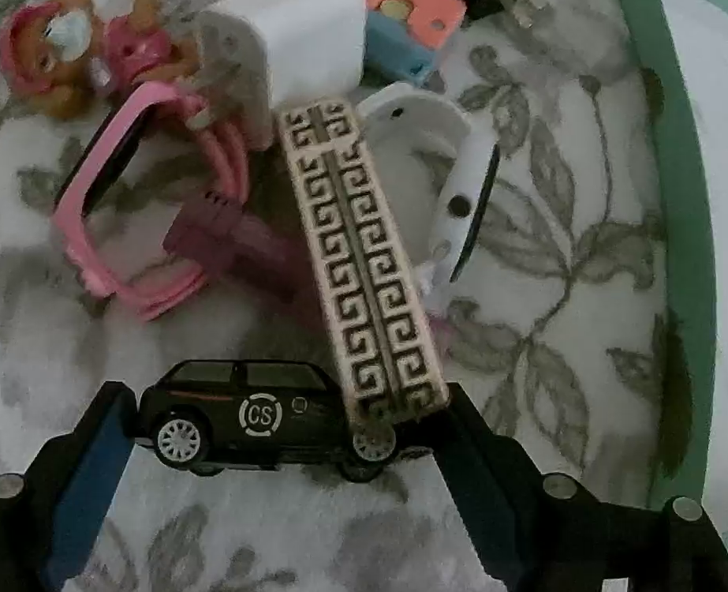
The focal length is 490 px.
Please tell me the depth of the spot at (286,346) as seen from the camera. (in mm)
135
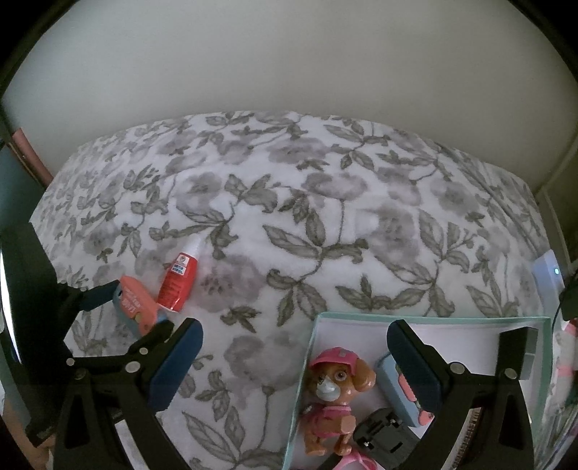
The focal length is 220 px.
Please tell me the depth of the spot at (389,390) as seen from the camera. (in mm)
127
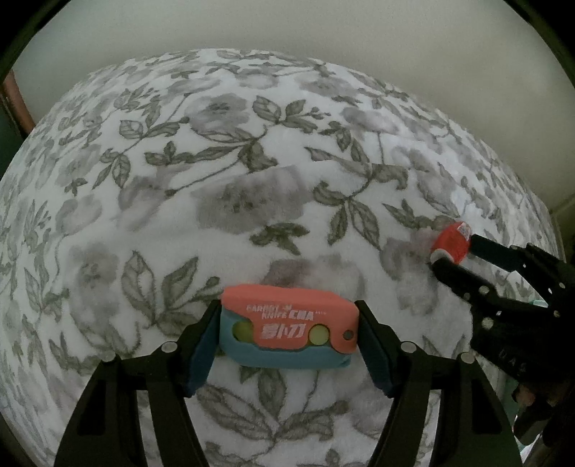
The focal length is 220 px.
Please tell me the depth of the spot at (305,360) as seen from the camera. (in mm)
98
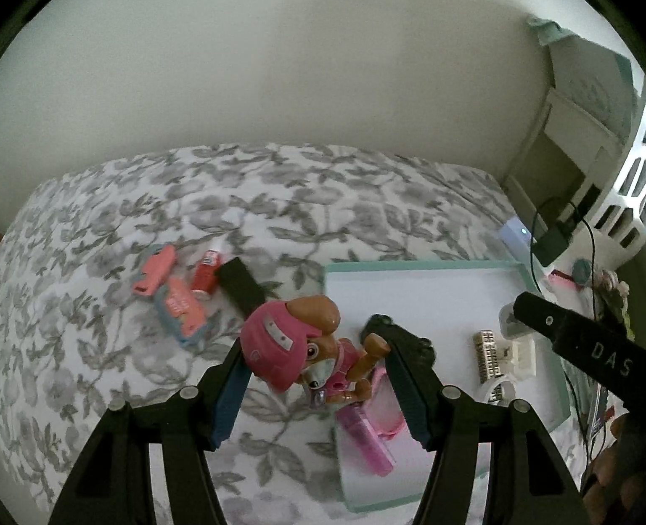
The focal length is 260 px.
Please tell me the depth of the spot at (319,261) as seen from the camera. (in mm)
291
